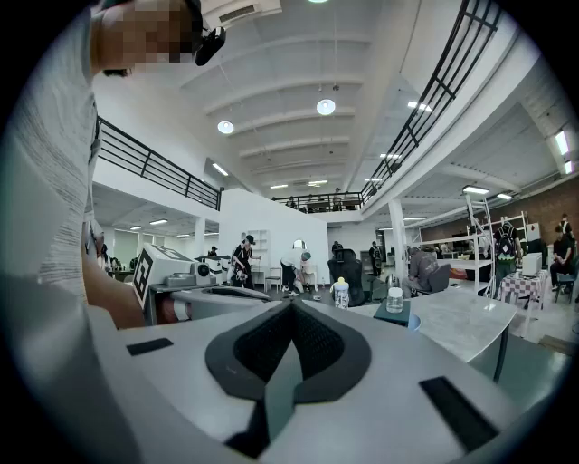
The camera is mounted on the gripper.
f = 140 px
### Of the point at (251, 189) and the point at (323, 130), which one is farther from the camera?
the point at (251, 189)

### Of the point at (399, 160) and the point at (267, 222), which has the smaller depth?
The closer one is the point at (399, 160).

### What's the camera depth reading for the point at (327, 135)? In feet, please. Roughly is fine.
Estimated at 15 feet.

